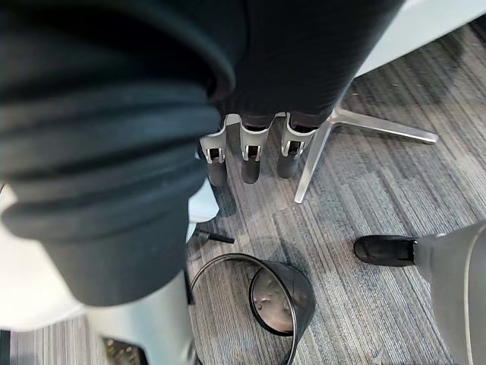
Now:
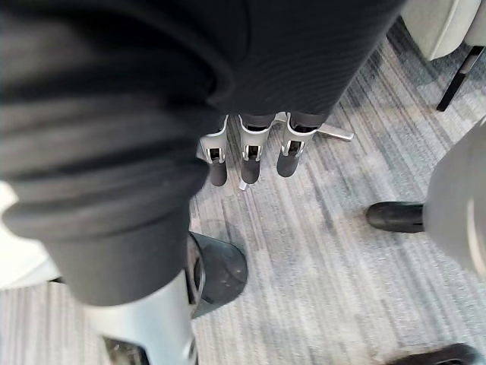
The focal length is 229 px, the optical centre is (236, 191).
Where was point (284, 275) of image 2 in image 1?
[360, 302]
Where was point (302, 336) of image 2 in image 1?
out of view
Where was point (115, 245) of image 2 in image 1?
on the gripper
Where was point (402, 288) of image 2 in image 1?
out of view
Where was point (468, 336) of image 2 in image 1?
out of view
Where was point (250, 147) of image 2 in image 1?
on the gripper
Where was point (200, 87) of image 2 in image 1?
on the gripper
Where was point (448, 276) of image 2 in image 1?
out of view
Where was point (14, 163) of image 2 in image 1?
on the gripper
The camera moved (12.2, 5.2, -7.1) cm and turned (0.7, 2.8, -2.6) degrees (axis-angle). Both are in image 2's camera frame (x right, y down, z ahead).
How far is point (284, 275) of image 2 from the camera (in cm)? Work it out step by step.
Match in image 1: (360, 302)
Lens distortion: small
With the camera's turn undone = (360, 302) rotated by (-0.7, -2.8, 2.6) degrees = (342, 308)
Disparity in x = 342 − 284 = 58 px
Pixels from centre = 342 − 236 = 106 px
Depth = (focal length × move right − pixels from centre × move ahead) / disparity = (229 × 12.2 − 106 × (-7.1)) / 58 = (2793.8 − (-752.6)) / 58 = 3546.4 / 58 = 61.1 cm
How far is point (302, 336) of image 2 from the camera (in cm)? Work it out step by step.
Match in image 1: out of view, so can't triangulate
Estimated depth ≈ 56.9 cm
